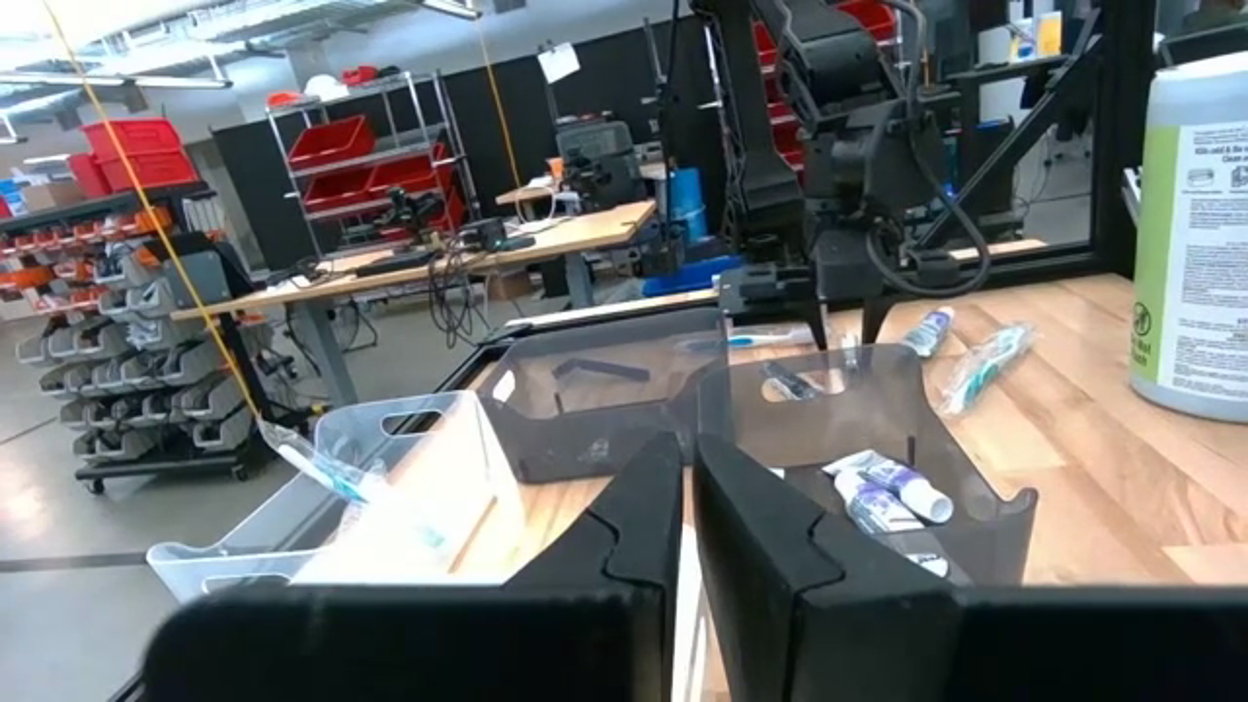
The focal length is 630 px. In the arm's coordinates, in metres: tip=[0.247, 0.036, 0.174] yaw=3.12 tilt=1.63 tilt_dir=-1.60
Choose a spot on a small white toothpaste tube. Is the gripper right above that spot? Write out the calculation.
Small white toothpaste tube: at (925, 500)
Going straight down, the gripper lands: below the picture
Gap right in the picture ≈ 0.121 m
Gap up in the picture ≈ 0.199 m
Picture right, in the arm's axes = (cos(yaw), sin(yaw)) = (cos(3.12), sin(3.12)) = (-1.000, 0.022)
Picture up, in the arm's axes = (-sin(yaw), cos(yaw)) = (-0.022, -1.000)
Move = gap right · picture right + gap up · picture up = 0.121 · (-1.000, 0.022) + 0.199 · (-0.022, -1.000) = (-0.125, -0.196) m
New position = tip + move = (0.247, 0.036) + (-0.125, -0.196) = (0.122, -0.160) m
Distance to move = √((-0.125)² + (-0.196)²) = 0.232 m
Lined up (within 0.02 m)? 0.232 ≥ 0.02, so no
